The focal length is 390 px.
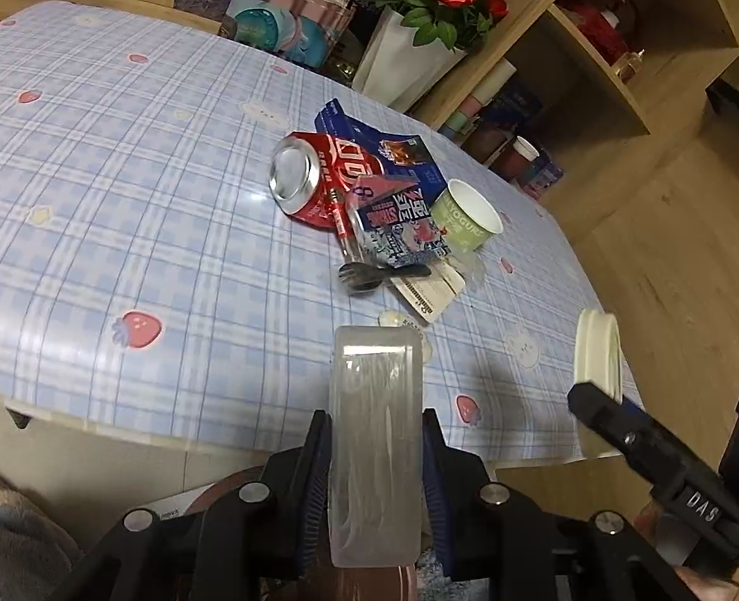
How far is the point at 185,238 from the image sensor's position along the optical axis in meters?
0.25

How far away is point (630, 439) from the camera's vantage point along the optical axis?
14.0 cm

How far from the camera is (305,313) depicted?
278 millimetres

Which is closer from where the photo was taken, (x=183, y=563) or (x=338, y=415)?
(x=183, y=563)

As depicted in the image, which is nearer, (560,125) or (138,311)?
(138,311)

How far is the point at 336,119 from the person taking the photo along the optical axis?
41.9 centimetres

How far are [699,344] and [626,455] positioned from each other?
72.7 centimetres

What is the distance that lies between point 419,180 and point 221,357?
0.34 m

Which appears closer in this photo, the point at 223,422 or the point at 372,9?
the point at 223,422

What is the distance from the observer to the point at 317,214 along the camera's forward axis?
0.32 meters

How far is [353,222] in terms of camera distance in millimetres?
305

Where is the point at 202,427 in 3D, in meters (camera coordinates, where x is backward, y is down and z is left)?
(-0.204, 0.073, 0.098)

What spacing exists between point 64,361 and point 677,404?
0.94m

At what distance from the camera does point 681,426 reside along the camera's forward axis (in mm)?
577

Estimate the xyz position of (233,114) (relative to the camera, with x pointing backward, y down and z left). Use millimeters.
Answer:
(-378, -207, 150)

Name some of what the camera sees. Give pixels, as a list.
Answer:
- clear plastic box (375,444)

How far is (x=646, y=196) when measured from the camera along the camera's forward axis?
77.8cm

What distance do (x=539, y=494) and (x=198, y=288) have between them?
941 mm
